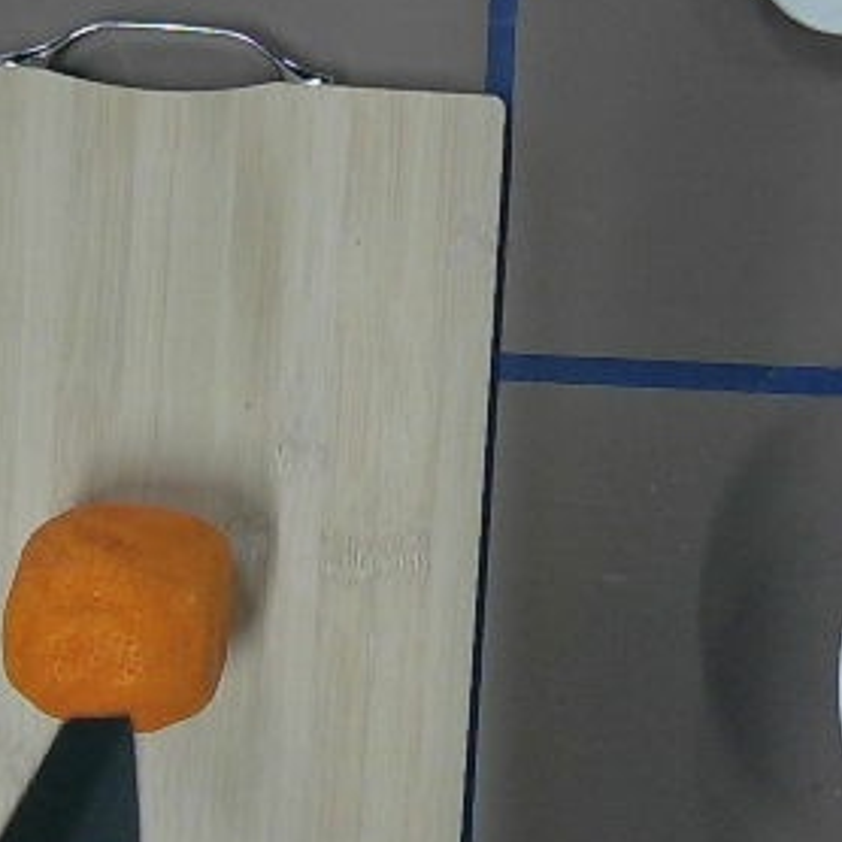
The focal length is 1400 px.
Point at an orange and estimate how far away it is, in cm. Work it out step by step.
Pixel: (122, 613)
Edges: (8, 597), (233, 631)
Size in pixels = √((233 − 8)² + (631 − 597)²) = 228 px
Physical size ≈ 7.1 cm
Distance from the camera = focal length × physical size ÷ size in pixels = 1400 × 7.1 ÷ 228 = 43.6 cm
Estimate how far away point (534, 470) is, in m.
0.50
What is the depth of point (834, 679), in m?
0.50
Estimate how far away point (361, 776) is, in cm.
49.5
